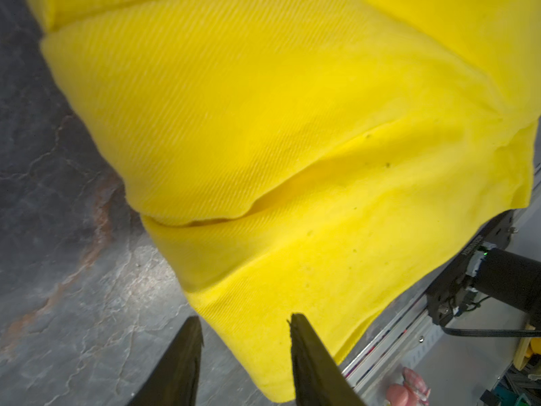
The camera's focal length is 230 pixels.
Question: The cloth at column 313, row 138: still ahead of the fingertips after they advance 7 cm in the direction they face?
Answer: no

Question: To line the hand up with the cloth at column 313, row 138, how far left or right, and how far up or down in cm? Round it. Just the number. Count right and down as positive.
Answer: (3, -7)

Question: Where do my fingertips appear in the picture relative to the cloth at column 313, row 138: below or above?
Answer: below

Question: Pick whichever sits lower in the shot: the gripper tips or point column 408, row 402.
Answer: point column 408, row 402

